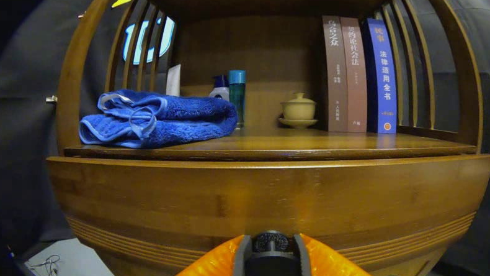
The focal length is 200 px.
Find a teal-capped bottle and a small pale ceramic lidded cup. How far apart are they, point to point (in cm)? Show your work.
Teal-capped bottle: at (236, 95), depth ≈ 40.5 cm
Small pale ceramic lidded cup: at (298, 107), depth ≈ 40.1 cm
Gap in the image plane ≈ 13.2 cm
Depth gap = 40.5 − 40.1 = 0.4 cm
Total distance = √(gap in the image plane² + depth gap²) = √(13.2² + 0.4²) = 13.2 cm
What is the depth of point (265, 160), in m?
0.169
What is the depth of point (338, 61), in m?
0.320
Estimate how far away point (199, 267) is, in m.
0.092
